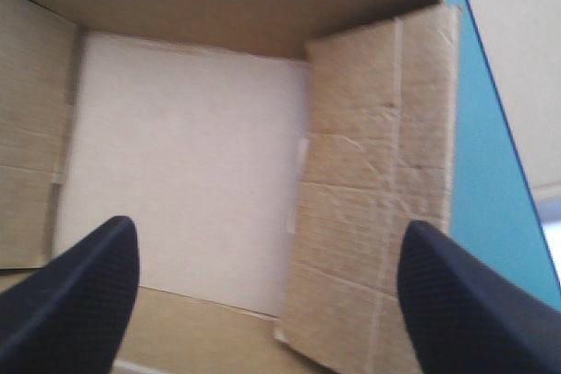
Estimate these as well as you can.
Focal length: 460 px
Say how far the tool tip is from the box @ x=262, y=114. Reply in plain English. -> The box @ x=262, y=114 sits 0.213 m from the gripper's fingertips.
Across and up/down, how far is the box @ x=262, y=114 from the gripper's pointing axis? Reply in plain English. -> To center the box @ x=262, y=114 on the tool axis, the gripper moves 0.004 m left and 0.033 m down.
